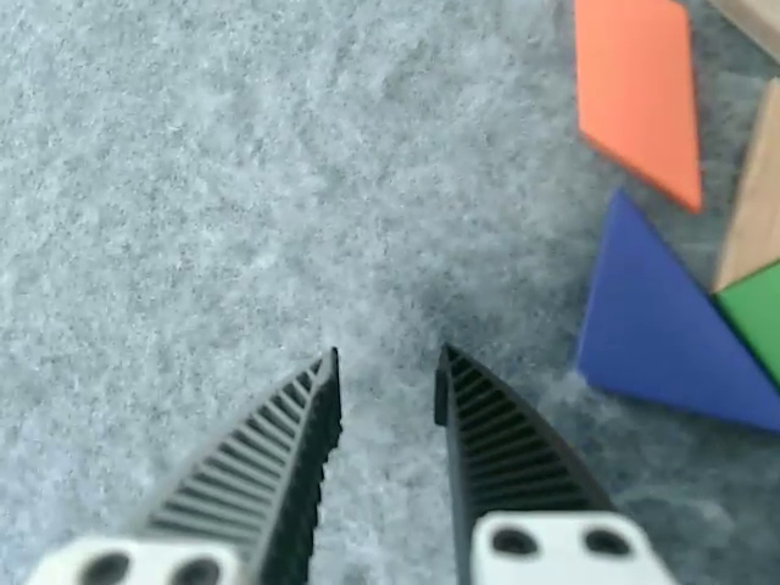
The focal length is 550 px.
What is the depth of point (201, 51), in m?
0.19
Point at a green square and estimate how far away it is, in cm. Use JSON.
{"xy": [748, 304], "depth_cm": 11.6}
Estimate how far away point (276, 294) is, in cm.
16.7
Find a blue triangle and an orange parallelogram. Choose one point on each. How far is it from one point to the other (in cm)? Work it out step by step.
Blue triangle: at (656, 344), depth ≈ 12.2 cm
Orange parallelogram: at (635, 61), depth ≈ 13.2 cm
Difference in the image plane ≈ 6.6 cm
Depth difference = 13.2 - 12.2 = 1.0 cm
Distance = √(difference in the image plane² + depth difference²) = √(6.6² + 1.0²) = 6.7 cm
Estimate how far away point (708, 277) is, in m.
0.12
